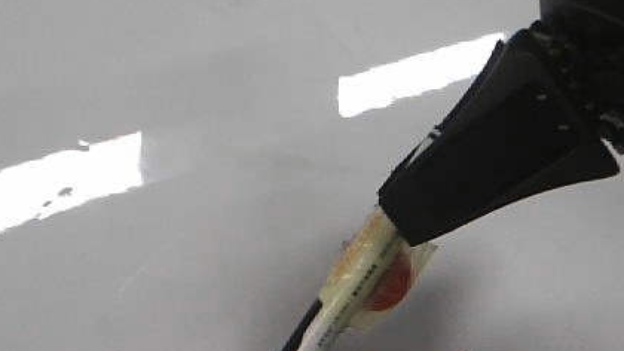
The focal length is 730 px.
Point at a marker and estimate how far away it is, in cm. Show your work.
Pixel: (366, 259)
Opposite edges: (306, 313), (338, 335)
Apparent size = √((338 − 306)² + (335 − 313)²) = 39 px
True size ≈ 1.4 cm
Depth = focal length × true size / apparent size = 730 × 1.4 / 39 = 26.2 cm
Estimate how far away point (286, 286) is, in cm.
31.9
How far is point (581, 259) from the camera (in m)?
0.43
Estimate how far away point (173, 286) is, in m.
0.29
